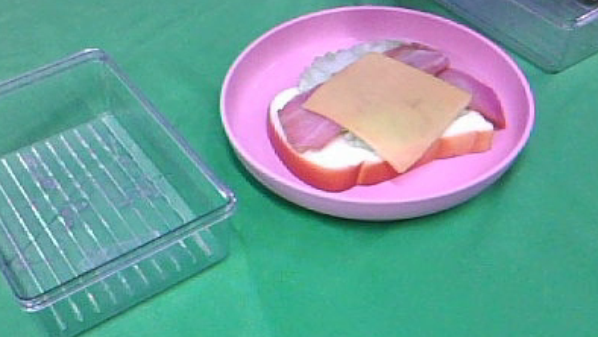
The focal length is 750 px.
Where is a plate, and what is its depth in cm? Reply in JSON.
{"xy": [272, 62], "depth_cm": 56.5}
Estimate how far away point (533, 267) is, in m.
0.451
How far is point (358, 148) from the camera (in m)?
0.491
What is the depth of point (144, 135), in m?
0.522
